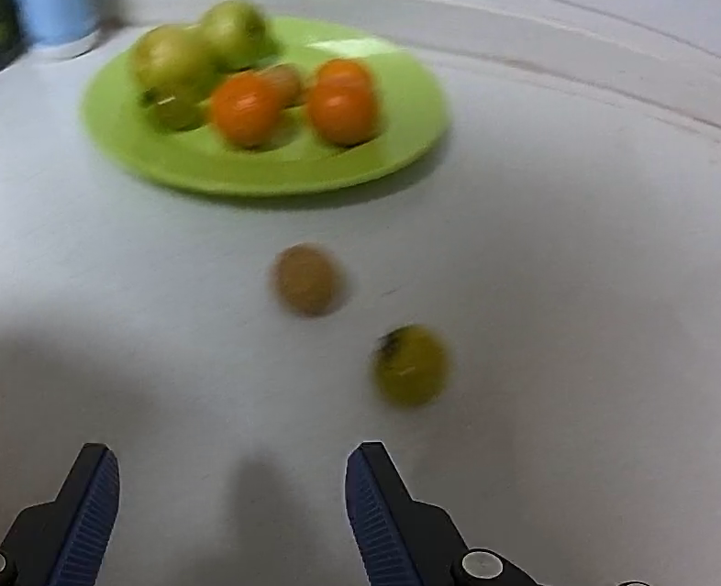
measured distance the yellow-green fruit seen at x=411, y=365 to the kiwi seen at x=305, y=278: 2.3 inches
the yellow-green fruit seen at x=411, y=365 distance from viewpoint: 7.7 inches
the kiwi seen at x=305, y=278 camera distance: 8.8 inches
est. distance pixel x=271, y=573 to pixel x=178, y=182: 7.1 inches
